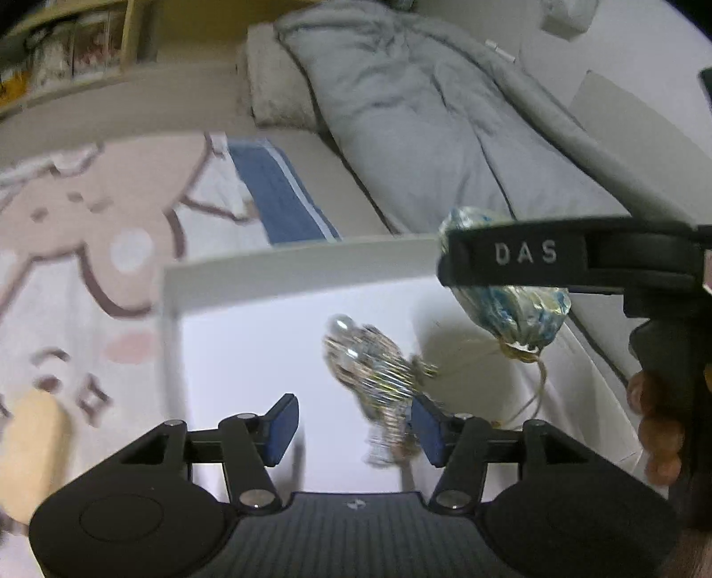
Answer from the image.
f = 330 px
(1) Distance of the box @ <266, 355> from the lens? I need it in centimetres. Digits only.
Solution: 22.8
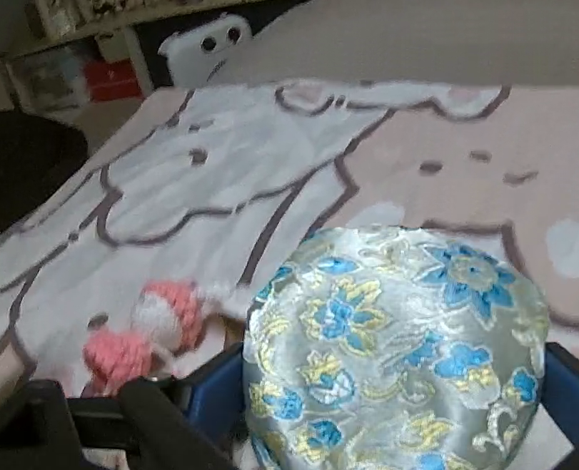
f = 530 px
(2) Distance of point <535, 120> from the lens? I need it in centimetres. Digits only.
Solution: 50.8
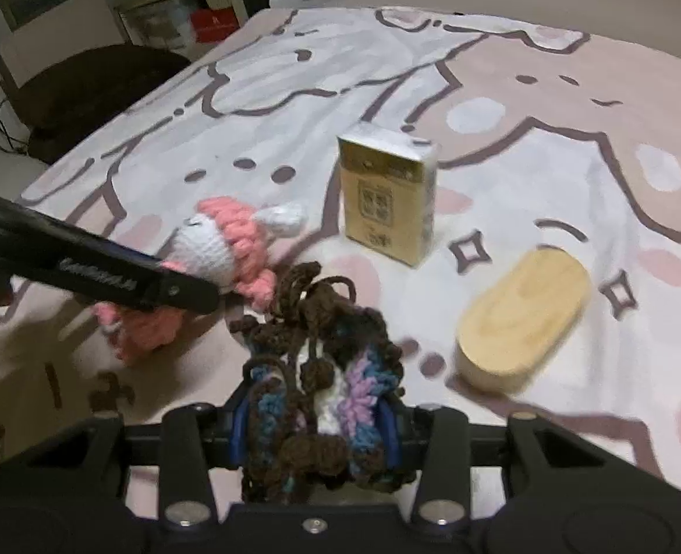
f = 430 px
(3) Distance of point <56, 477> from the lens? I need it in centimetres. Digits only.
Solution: 5.4
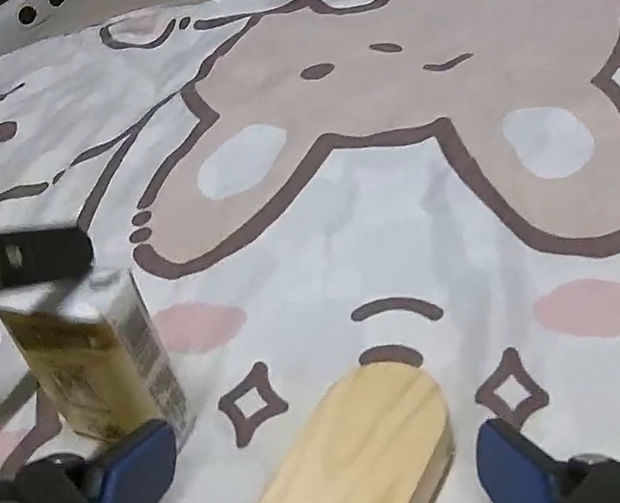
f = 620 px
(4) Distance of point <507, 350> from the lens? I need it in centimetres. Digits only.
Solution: 21.7
